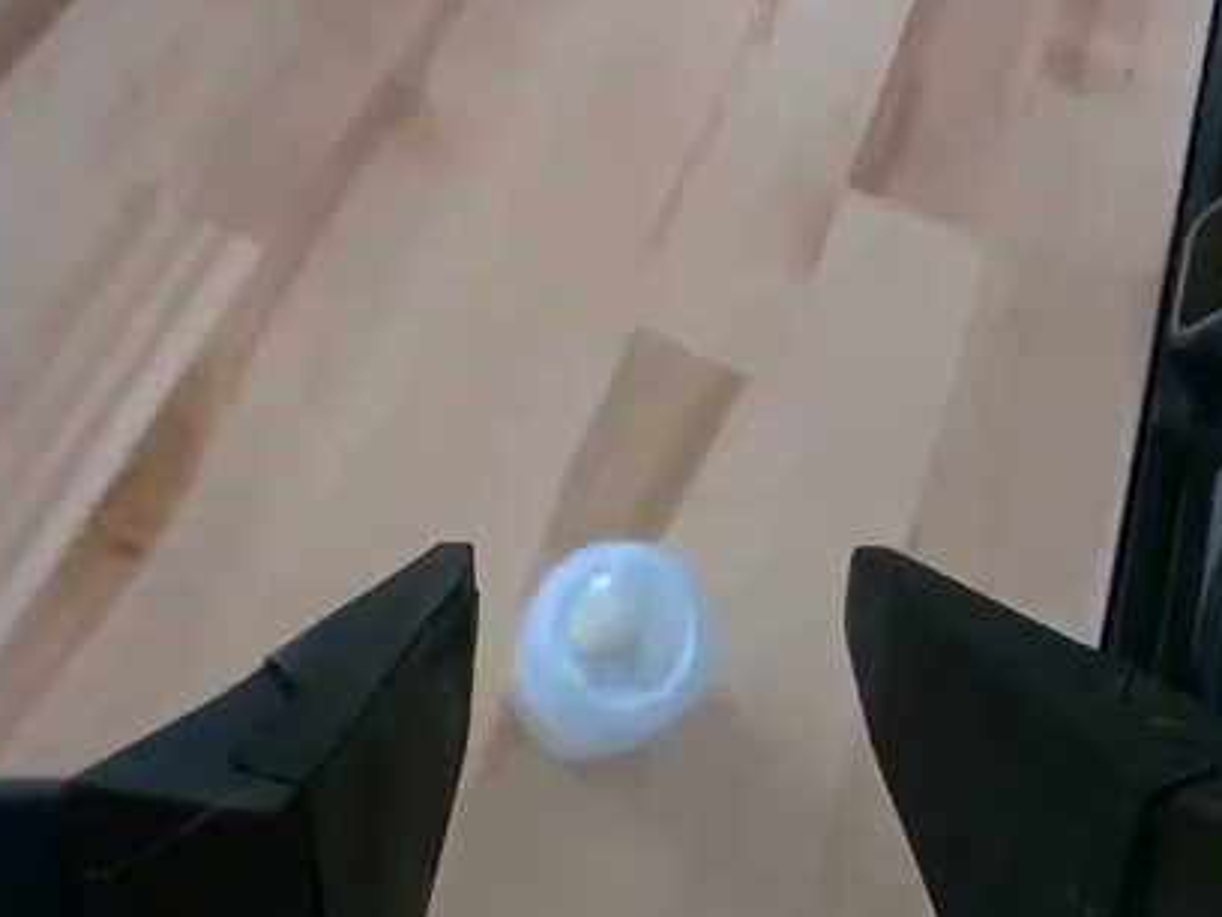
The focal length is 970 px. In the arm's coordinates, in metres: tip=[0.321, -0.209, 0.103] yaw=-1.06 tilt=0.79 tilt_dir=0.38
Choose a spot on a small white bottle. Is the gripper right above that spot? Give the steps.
Small white bottle: pixel (609, 645)
Going straight down, the gripper lands at: (615, 677)
Offset right in the picture ≈ -0.001 m
Offset up in the picture ≈ 0.005 m
Picture right, in the arm's axes = (cos(yaw), sin(yaw)) = (cos(-1.06), sin(-1.06)) = (0.489, -0.872)
Picture up, in the arm's axes = (-sin(yaw), cos(yaw)) = (0.872, 0.489)
Move = offset right × picture right + offset up × picture up = -0.001 × (0.489, -0.872) + 0.005 × (0.872, 0.489) = (0.004, 0.003) m
Target = tip + move = (0.321, -0.209) + (0.004, 0.003) = (0.325, -0.206) m
Length of the move = √(0.004² + 0.003²) = 0.005 m
Lined up (within 0.02 m)? 0.005 < 0.02, so yes
